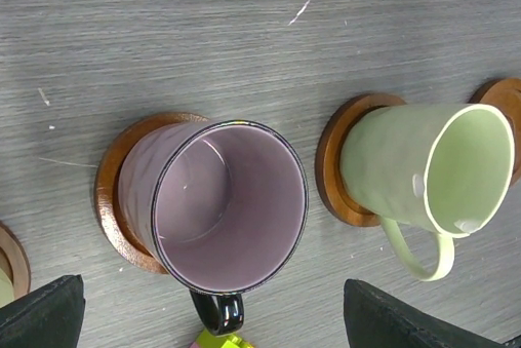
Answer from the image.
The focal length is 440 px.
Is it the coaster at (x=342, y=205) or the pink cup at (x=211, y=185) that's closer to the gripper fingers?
pink cup

